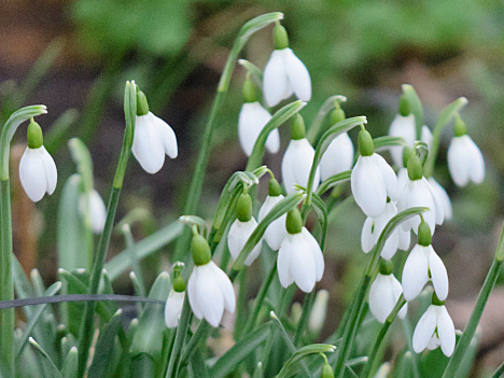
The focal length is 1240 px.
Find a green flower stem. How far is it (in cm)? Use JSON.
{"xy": [9, 270], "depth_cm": 37.0}
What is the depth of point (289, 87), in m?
0.384
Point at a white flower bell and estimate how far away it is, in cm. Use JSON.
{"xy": [208, 285], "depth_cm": 32.3}
